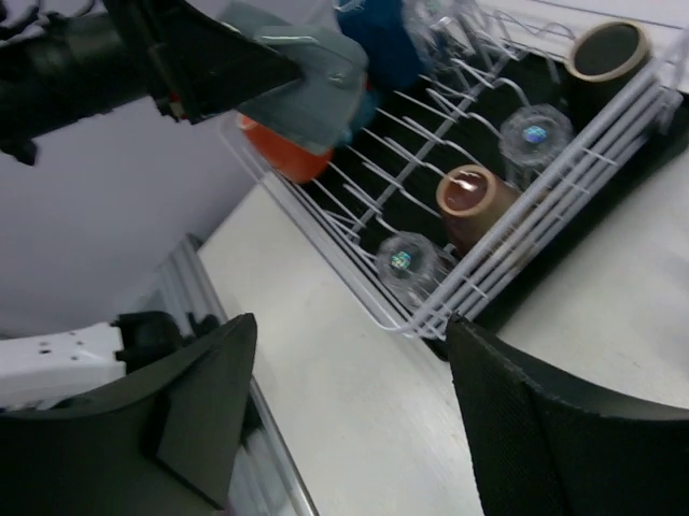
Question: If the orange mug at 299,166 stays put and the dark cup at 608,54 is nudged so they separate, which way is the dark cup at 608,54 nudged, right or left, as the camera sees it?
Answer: right

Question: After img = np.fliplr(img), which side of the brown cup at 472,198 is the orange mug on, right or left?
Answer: right

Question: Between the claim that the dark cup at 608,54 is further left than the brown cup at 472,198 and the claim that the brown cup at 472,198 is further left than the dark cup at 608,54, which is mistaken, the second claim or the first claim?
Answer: the first claim

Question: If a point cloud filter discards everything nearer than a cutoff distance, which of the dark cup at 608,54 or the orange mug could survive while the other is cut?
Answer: the orange mug

